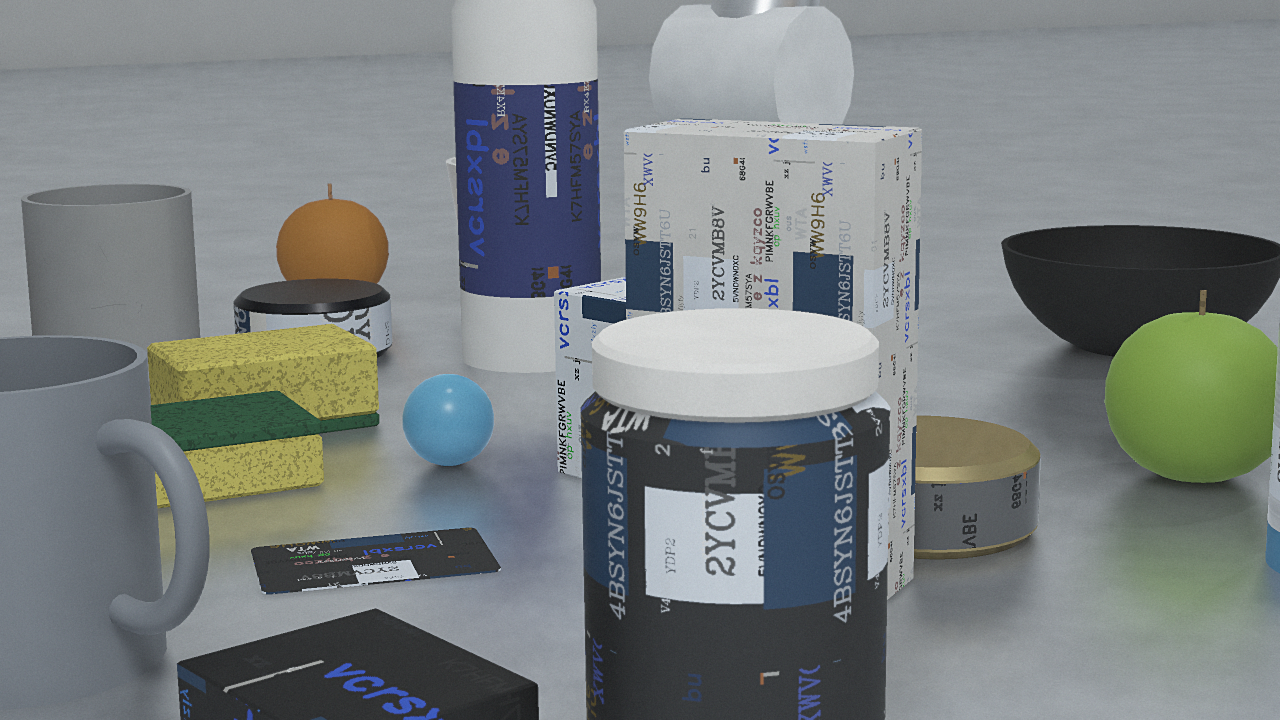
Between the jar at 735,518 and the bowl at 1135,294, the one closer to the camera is the jar.
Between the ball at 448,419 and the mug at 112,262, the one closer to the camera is the ball.
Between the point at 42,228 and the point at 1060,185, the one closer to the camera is the point at 42,228.
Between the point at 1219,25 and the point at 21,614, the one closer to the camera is the point at 21,614.
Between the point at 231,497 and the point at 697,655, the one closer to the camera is the point at 697,655.
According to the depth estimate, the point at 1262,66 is 121.2 in from the camera.
